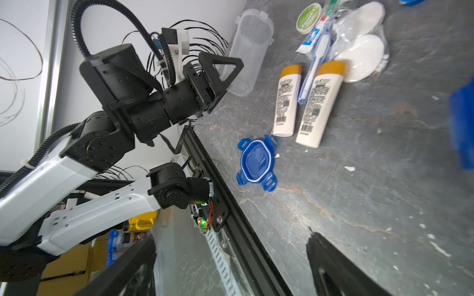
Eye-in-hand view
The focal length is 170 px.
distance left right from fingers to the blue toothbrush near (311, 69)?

12.6 centimeters right.

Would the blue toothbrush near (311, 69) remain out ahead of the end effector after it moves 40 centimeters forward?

No.

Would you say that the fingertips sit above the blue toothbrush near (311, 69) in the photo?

No.

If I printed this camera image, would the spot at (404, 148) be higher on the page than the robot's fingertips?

Yes.

